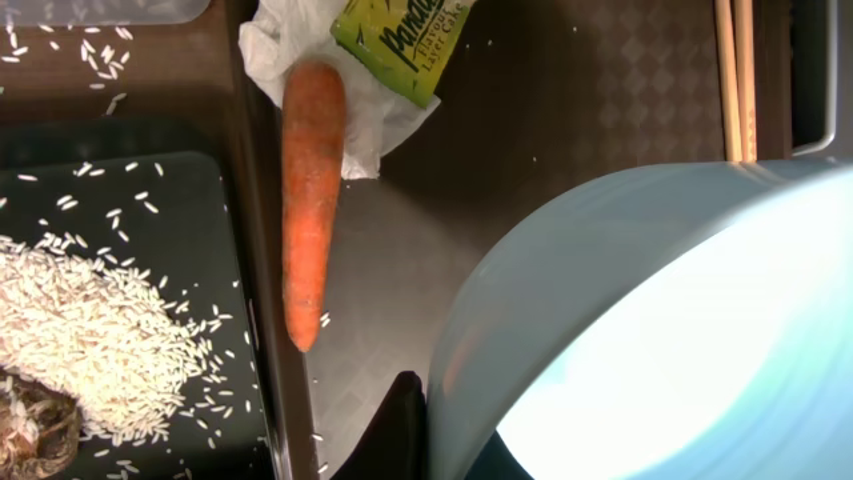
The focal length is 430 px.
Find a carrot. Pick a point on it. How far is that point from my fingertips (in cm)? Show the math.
Where the fingertips would meet: pixel (425, 393), depth ≈ 9.5 cm
Carrot: pixel (315, 99), depth ≈ 18.9 cm
Forward = object depth - fingertip depth = 18.9 - 9.5 = 9.4 cm
Right of the fingertips ≈ -4.9 cm
Down from the fingertips ≈ -9.5 cm
Straight-line distance = sqrt(forward^2 + right^2 + down^2) = sqrt(9.4^2 + (-4.9)^2 + (-9.5)^2) = 14.2 cm
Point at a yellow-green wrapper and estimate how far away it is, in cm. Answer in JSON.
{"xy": [397, 34], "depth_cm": 20.3}
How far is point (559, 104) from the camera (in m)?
0.236
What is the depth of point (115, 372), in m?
0.205
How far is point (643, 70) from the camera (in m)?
0.243
